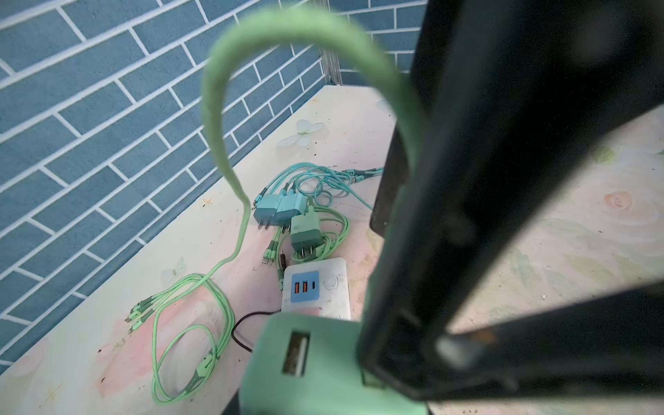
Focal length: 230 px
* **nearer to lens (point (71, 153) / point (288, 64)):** Point (71, 153)
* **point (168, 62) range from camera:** 0.403 m
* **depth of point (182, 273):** 0.379 m
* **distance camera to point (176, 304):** 0.346 m
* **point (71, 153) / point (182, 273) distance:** 0.233 m
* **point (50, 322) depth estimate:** 0.401 m
